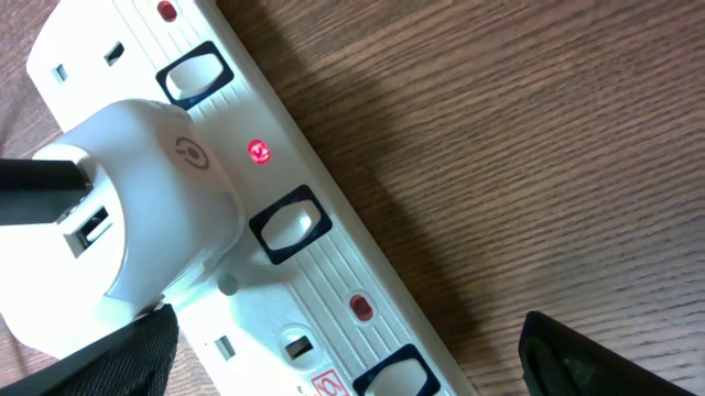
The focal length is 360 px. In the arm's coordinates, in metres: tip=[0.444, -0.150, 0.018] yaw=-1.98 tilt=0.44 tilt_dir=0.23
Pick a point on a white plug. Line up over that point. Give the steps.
White plug: at (143, 209)
Going straight down, the gripper lands at: (352, 321)
Error right in the image ≈ -0.039 m
Error up in the image ≈ 0.032 m
Image right, in the arm's axes = (cos(yaw), sin(yaw)) = (cos(-1.98), sin(-1.98)) = (-0.398, -0.917)
Image up, in the arm's axes = (-sin(yaw), cos(yaw)) = (0.917, -0.398)
Move = error right × image right + error up × image up = -0.039 × (-0.398, -0.917) + 0.032 × (0.917, -0.398) = (0.045, 0.023) m
New position = tip + move = (0.444, -0.150) + (0.045, 0.023) = (0.489, -0.127) m
Length of the move = √(0.045² + 0.023²) = 0.051 m
Already lined up (within 0.02 m)? 0.051 ≥ 0.02, so no
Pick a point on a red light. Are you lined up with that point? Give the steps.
Red light: at (259, 153)
Going straight down, the gripper lands at: (352, 321)
Error right in the image ≈ -0.030 m
Error up in the image ≈ 0.046 m
Image right, in the arm's axes = (cos(yaw), sin(yaw)) = (cos(-1.98), sin(-1.98)) = (-0.398, -0.917)
Image up, in the arm's axes = (-sin(yaw), cos(yaw)) = (0.917, -0.398)
Move = error right × image right + error up × image up = -0.030 × (-0.398, -0.917) + 0.046 × (0.917, -0.398) = (0.054, 0.009) m
New position = tip + move = (0.444, -0.150) + (0.054, 0.009) = (0.498, -0.141) m
Length of the move = √(0.054² + 0.009²) = 0.055 m
Lined up (within 0.02 m)? 0.055 ≥ 0.02, so no
